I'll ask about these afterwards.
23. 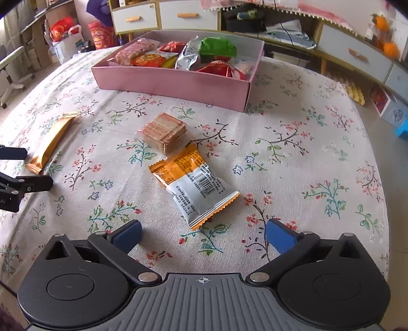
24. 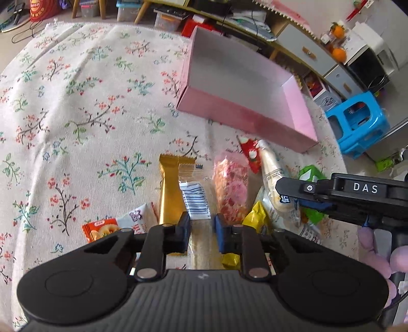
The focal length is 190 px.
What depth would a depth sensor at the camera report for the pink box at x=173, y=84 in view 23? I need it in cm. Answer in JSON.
{"value_cm": 22.1}
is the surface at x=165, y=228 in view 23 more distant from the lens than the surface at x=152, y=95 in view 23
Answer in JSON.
{"value": false}
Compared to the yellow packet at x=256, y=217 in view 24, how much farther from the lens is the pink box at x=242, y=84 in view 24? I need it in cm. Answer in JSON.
{"value_cm": 14.3}
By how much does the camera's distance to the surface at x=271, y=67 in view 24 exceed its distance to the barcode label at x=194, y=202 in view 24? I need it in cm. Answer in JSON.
{"value_cm": 21.2}
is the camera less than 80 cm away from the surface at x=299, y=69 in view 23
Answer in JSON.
{"value": true}
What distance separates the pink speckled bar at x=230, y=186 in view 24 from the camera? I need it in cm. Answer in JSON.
{"value_cm": 20.1}
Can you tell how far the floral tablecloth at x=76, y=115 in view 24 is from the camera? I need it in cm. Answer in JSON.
{"value_cm": 18.1}
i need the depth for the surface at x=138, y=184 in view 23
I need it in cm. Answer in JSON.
{"value_cm": 16.8}
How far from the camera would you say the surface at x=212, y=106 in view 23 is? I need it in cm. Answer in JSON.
{"value_cm": 22.9}
